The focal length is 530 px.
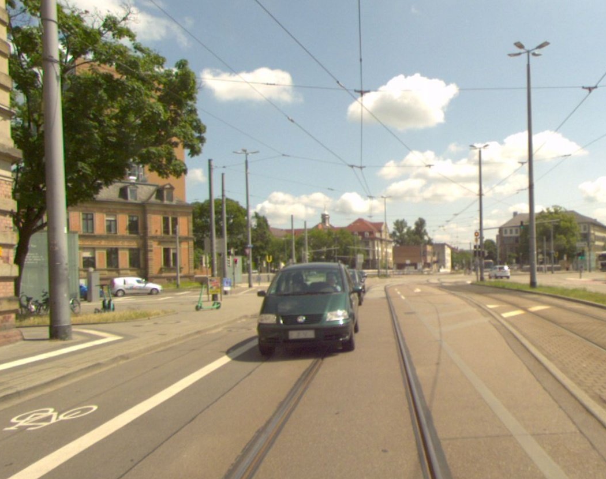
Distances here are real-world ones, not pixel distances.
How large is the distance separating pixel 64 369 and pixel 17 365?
101cm

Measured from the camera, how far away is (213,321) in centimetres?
1866

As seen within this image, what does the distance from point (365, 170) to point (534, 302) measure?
8.51 metres

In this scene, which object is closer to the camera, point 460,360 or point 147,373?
point 460,360

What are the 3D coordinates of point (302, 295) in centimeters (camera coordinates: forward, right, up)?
(1171, 14, -125)

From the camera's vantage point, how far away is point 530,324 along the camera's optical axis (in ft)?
41.7

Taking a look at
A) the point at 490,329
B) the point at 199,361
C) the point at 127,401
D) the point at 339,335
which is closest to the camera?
the point at 127,401

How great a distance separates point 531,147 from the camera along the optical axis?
95.0 ft

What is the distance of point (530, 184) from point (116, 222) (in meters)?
62.0

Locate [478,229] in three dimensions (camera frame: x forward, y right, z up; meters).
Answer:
(45.26, 16.26, 0.87)

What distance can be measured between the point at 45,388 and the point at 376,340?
20.6ft

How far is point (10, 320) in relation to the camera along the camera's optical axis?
40.5 ft

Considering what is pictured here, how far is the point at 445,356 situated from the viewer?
9079 millimetres

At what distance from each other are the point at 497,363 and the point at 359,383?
2.45 m

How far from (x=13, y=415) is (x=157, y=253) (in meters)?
68.0

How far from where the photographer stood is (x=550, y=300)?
19836mm

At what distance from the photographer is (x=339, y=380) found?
785 cm

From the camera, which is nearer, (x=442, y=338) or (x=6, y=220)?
(x=442, y=338)

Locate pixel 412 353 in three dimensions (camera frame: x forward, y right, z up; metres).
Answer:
(9.93, 2.25, -2.23)

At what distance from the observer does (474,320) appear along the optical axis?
566 inches

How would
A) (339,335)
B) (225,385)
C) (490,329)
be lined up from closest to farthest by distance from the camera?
(225,385) < (339,335) < (490,329)

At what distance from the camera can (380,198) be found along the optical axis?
29.3m

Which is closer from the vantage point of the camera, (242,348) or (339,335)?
(339,335)
